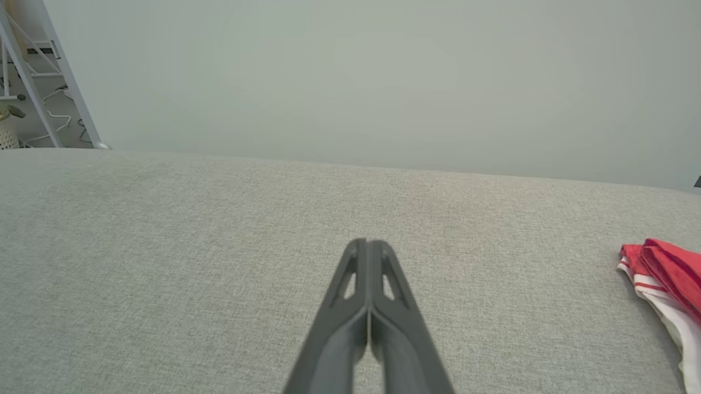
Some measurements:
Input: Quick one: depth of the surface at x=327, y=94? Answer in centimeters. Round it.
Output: 66
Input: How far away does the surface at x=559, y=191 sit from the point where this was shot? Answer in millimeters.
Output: 416
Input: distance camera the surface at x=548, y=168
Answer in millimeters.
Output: 635
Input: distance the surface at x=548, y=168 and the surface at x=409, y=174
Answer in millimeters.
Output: 319
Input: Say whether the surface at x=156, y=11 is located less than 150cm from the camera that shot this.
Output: yes
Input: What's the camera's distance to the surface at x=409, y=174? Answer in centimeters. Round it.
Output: 46
